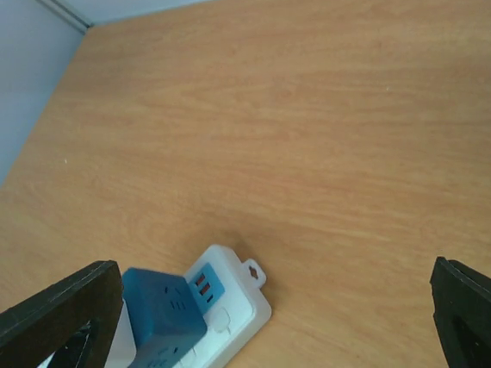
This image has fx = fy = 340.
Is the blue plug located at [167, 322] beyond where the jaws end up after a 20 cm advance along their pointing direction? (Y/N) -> N
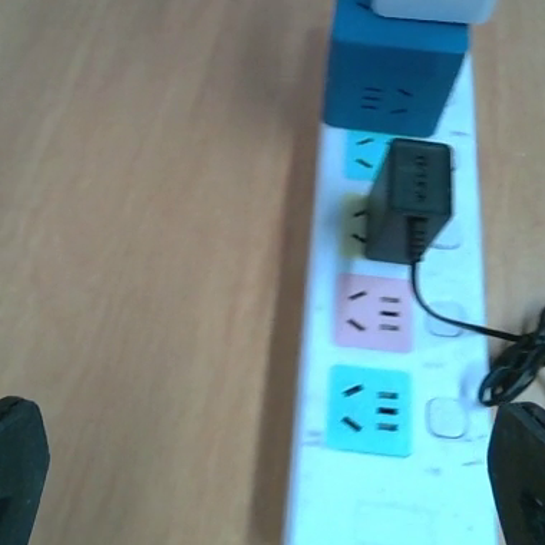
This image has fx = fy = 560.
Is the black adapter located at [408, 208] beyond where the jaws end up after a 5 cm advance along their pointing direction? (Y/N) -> Y
